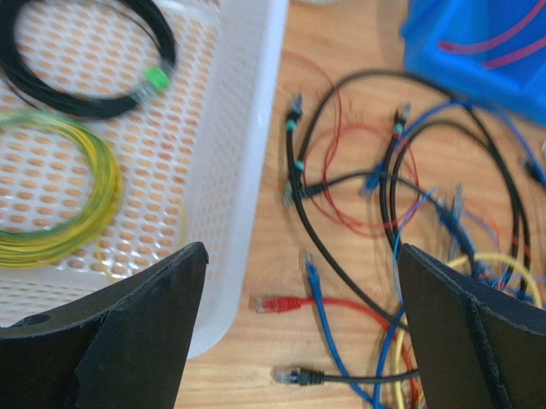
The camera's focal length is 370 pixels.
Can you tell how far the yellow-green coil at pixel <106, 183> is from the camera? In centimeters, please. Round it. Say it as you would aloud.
Thirty-one centimetres.
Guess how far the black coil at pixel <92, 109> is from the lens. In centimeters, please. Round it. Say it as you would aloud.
Thirty-two centimetres.
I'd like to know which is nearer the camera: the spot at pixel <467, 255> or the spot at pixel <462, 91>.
The spot at pixel <467, 255>.
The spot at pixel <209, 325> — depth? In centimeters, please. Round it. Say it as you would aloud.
Twenty-three centimetres.
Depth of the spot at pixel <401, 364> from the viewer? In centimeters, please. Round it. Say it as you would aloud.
Thirty-six centimetres.
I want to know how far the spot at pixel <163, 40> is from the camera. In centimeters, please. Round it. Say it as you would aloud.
Thirty-five centimetres.
